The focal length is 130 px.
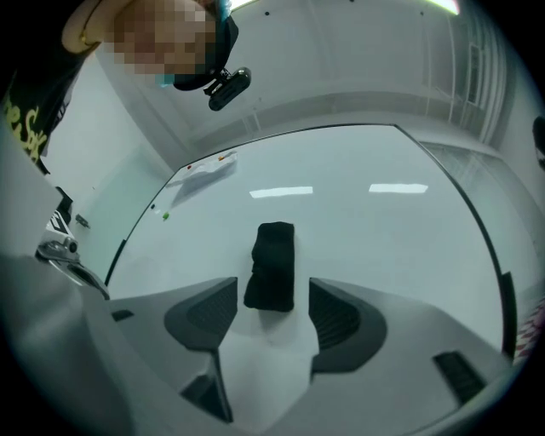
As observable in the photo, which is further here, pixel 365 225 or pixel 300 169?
pixel 300 169

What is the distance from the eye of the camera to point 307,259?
0.540 ft

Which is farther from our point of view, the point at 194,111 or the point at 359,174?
the point at 194,111

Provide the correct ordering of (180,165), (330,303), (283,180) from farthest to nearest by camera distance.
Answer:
(180,165), (283,180), (330,303)

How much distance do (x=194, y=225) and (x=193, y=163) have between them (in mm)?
555

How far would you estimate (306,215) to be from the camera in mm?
208

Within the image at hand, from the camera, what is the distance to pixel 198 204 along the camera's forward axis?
340 mm

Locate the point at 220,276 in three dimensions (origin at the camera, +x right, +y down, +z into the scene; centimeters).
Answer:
(-8.0, 9.5, 18.6)

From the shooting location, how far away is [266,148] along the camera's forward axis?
17.10 inches

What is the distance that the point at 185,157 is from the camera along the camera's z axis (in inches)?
76.30

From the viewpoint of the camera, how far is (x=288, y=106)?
1.408 m

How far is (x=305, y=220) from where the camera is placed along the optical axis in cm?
20.2

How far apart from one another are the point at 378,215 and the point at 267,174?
255mm

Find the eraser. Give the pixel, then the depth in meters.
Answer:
[272,266], 0.132 meters

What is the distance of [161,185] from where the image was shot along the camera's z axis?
1.542 m

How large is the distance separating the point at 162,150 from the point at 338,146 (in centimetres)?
236.6

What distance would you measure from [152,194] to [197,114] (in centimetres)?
140.9

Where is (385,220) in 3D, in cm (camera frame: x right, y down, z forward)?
(17.1, 0.7, 15.8)
